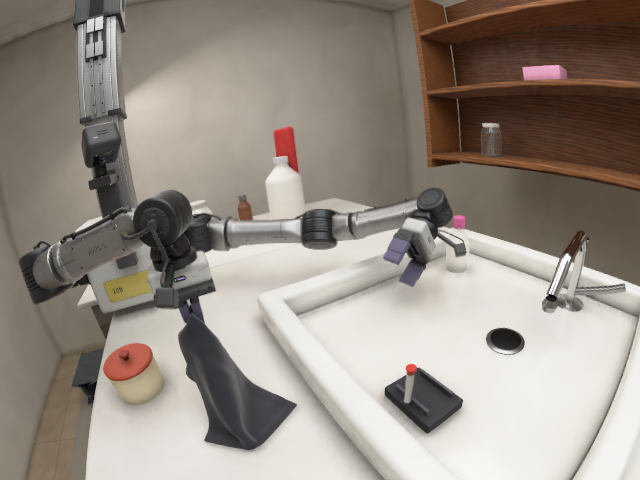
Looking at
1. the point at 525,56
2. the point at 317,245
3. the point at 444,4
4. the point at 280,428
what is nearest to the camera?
the point at 280,428

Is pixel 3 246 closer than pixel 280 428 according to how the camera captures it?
No

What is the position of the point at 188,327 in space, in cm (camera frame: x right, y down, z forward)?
(-19.7, 13.1, 40.3)

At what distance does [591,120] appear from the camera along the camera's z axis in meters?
0.934

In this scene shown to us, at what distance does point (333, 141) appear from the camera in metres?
2.477

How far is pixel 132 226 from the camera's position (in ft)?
1.162

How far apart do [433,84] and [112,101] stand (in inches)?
63.69

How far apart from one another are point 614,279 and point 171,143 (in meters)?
2.427

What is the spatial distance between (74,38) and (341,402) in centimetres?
262.8

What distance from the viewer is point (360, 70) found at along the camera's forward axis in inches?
94.96

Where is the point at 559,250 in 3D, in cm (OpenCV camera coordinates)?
(175.6, 7.7, 168.3)

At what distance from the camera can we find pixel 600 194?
1.305 m

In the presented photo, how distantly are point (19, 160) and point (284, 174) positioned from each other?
201.8 centimetres

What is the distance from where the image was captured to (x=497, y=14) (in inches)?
36.39

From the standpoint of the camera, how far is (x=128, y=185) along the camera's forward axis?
28.41 inches

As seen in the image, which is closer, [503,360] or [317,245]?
[503,360]

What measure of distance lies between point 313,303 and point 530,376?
0.523 m

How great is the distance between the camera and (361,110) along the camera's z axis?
252.5cm

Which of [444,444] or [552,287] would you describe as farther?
[552,287]

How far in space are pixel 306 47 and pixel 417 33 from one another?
3.589ft

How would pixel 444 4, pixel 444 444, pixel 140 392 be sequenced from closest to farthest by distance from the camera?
pixel 444 444, pixel 140 392, pixel 444 4

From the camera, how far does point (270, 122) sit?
2181 mm

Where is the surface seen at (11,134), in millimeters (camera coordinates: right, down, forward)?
(-2237, -765, 1210)
